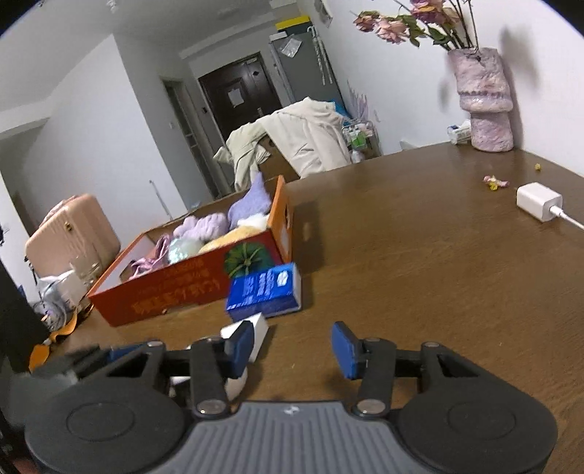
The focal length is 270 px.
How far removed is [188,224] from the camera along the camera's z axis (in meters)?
0.471

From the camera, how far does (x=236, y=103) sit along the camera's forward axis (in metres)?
4.013

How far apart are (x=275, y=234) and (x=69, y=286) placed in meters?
0.620

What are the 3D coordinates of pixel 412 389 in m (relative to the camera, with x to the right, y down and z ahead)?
(0.076, 0.081, 0.149)

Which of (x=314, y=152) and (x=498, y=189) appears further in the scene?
(x=314, y=152)

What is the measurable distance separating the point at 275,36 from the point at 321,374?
3192 millimetres

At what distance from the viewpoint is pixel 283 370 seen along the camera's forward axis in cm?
21.4

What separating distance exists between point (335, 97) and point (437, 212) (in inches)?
111.68

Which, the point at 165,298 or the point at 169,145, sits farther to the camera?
the point at 169,145

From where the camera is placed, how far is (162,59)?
8.800 ft

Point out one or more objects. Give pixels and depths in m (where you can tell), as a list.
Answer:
- white box (256, 328)
- pink suitcase (73, 237): 0.564 m
- blue pack (265, 292): 0.270 m

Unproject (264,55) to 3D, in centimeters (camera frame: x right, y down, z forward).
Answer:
(-50.0, -348.0, 354.2)

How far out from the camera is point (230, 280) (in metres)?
0.314

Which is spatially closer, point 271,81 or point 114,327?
point 114,327

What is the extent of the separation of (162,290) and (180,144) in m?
3.256

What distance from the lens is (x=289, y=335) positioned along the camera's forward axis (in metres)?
0.246

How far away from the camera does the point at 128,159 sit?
243.5 cm

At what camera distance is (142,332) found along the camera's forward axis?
0.332 meters
